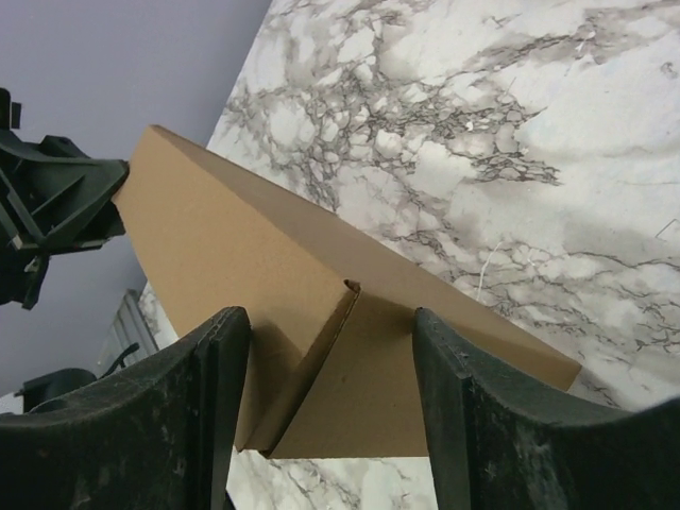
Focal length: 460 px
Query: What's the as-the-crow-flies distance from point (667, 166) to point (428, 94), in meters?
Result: 0.199 m
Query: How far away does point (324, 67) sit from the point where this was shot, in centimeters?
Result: 52.4 cm
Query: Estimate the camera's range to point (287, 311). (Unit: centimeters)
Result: 14.5 cm
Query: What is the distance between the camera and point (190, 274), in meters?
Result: 0.200 m
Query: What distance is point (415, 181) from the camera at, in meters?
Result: 0.375 m
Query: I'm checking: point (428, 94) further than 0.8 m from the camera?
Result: nope
